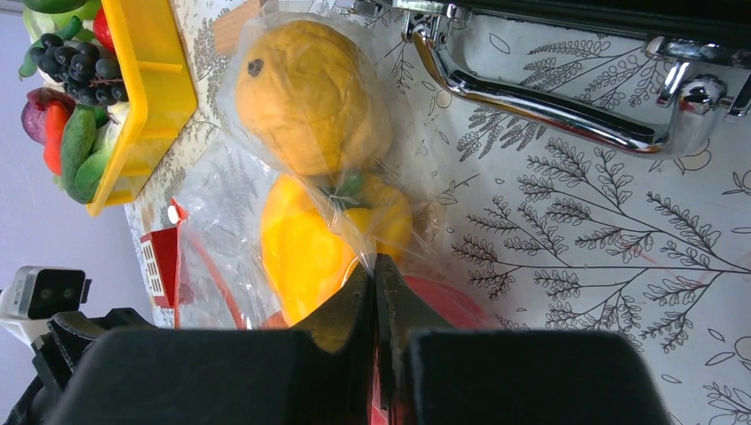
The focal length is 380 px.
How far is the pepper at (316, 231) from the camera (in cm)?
18.6
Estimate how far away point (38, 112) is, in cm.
47.9
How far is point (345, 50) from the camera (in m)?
0.165
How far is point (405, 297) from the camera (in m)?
0.099
